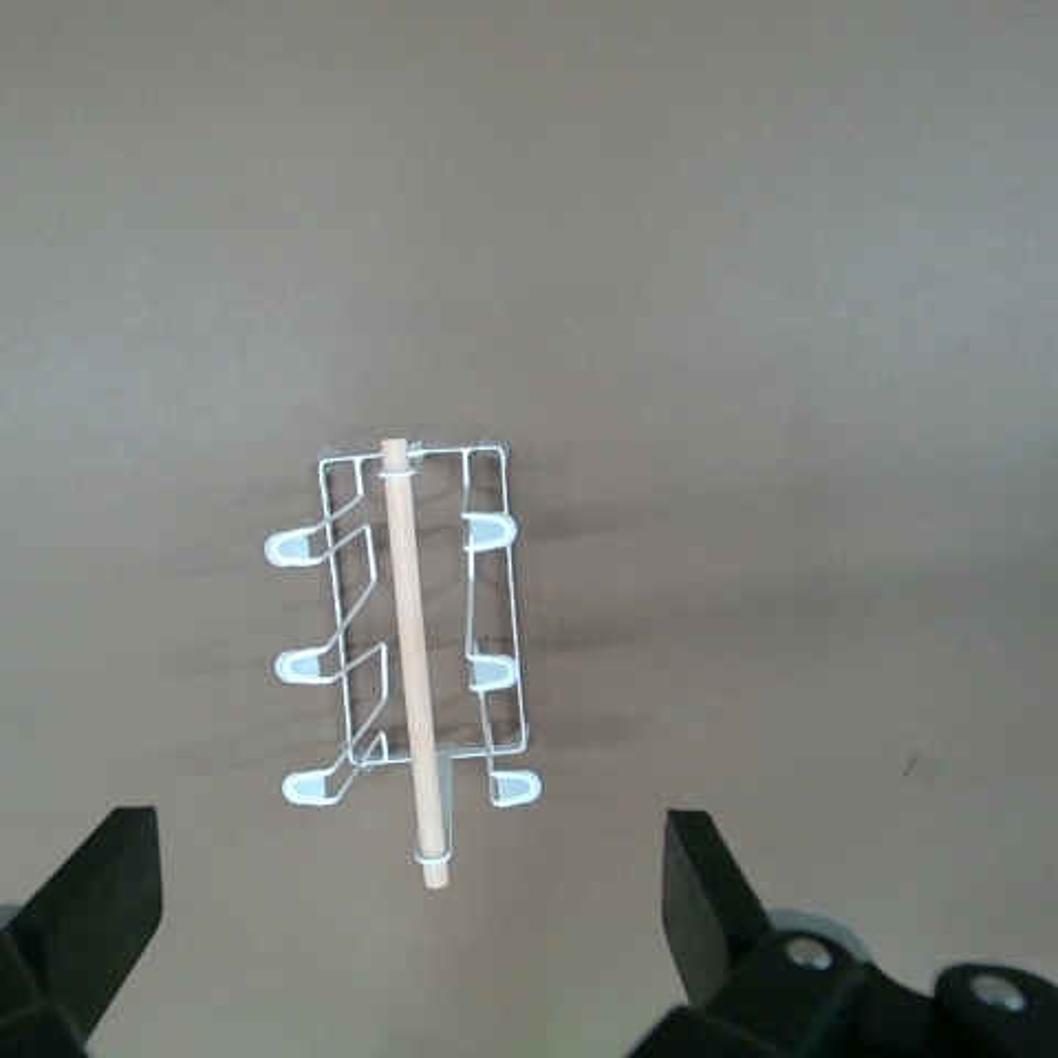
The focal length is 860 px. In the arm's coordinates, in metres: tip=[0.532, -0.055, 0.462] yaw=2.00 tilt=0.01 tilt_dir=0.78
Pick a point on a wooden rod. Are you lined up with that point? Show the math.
Wooden rod: at (393, 450)
Where the gripper would land: (450, 562)
Gap right in the picture: about -0.025 m
Gap up in the picture: about 0.081 m
Picture right, in the arm's axes = (cos(yaw), sin(yaw)) = (cos(2.00), sin(2.00)) = (-0.416, 0.909)
Picture up, in the arm's axes = (-sin(yaw), cos(yaw)) = (-0.909, -0.416)
Move = gap right * picture right + gap up * picture up = -0.025 * (-0.416, 0.909) + 0.081 * (-0.909, -0.416) = (-0.063, -0.056) m
Target = tip + move = (0.532, -0.055) + (-0.063, -0.056) = (0.469, -0.111) m
Distance to move = sqrt((-0.063)^2 + (-0.056)^2) = 0.084 m
Lined up (within 0.02 m)? 0.084 >= 0.02, so no
